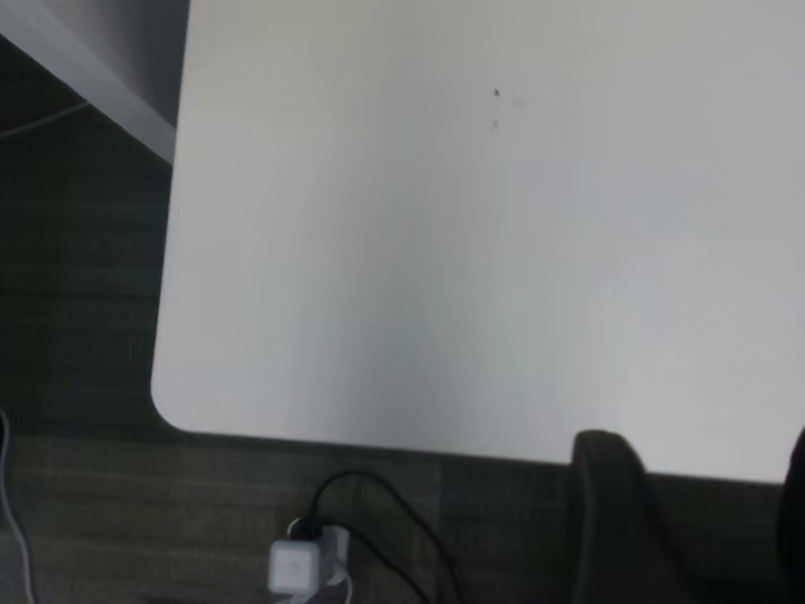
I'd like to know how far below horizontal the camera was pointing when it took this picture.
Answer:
78 degrees
